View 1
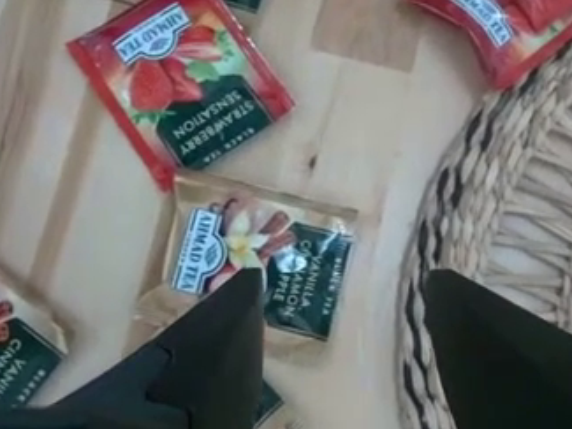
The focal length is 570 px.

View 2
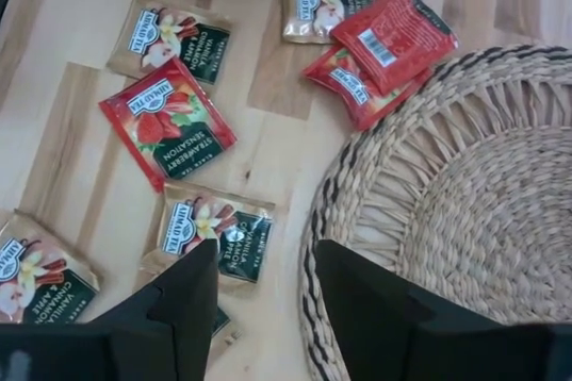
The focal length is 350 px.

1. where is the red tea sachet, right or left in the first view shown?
left
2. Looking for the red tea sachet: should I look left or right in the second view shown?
left
